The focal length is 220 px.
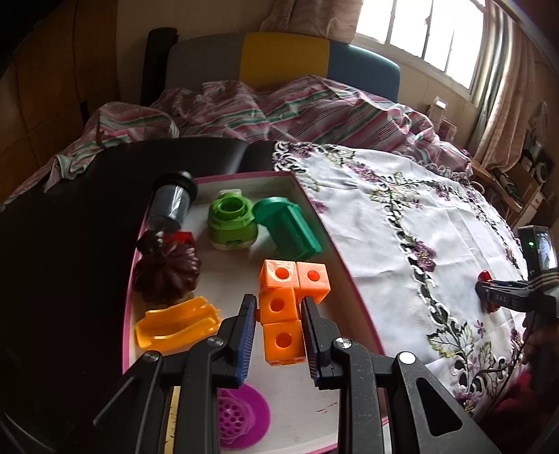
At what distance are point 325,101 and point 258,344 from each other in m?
0.710

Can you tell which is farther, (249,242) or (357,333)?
(249,242)

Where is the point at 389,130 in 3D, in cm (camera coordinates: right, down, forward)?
(32.7, -33.3, 50.0)

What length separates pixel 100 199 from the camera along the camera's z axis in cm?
26.9

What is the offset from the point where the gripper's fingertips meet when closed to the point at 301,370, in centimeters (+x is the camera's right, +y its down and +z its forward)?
(1.9, 6.4, 1.7)

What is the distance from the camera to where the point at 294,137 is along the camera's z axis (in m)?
0.602

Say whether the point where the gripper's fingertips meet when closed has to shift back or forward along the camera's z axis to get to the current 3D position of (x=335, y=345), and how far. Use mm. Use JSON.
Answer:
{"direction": "back", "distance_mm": 55}

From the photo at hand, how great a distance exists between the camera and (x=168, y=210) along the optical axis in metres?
0.199

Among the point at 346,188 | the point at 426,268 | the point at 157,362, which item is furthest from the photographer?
the point at 346,188

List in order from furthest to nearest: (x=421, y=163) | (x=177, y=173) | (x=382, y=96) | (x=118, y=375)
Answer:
(x=382, y=96) > (x=421, y=163) > (x=177, y=173) > (x=118, y=375)

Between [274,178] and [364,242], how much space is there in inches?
5.73

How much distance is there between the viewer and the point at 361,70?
0.672 meters

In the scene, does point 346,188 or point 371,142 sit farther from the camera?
point 371,142

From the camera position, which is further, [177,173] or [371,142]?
[371,142]

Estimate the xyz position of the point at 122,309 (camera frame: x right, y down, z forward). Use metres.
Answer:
(-0.153, 0.065, 0.164)

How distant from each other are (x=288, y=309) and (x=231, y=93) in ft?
2.515

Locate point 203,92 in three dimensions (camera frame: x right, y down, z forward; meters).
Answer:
(-0.277, -0.571, 0.622)

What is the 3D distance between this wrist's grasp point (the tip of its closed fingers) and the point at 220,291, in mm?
77

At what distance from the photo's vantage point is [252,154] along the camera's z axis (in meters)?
0.390

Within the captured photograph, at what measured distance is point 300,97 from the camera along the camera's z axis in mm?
601

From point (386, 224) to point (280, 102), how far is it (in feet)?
1.826

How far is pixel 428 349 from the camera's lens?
0.538ft

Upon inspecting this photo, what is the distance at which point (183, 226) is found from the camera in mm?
234

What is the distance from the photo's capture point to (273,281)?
0.118m

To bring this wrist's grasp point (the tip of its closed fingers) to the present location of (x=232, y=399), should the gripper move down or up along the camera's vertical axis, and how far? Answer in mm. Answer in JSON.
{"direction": "down", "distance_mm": 57}

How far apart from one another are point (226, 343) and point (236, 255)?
0.143 metres

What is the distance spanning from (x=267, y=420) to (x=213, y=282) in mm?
131
